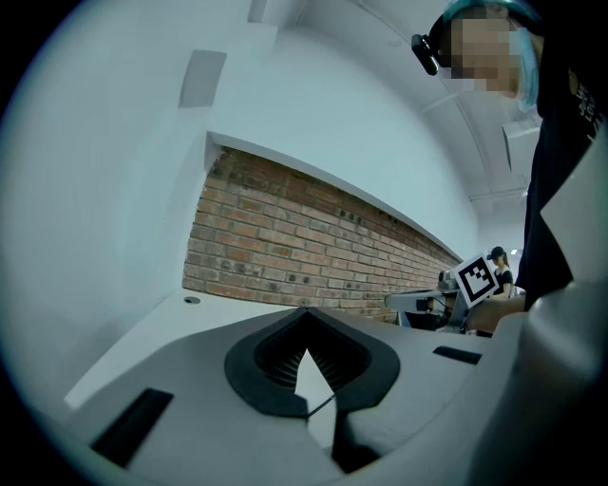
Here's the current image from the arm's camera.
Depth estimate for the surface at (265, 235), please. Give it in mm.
666 millimeters or so.
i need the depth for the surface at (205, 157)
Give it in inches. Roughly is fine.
I'd estimate 20 inches.
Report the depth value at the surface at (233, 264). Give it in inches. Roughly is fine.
The depth is 24 inches.
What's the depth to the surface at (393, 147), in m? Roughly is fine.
Somewhere near 0.79 meters.
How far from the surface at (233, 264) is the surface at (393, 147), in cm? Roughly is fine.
Roughly 120 centimeters.
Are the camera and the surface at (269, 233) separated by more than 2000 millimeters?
no
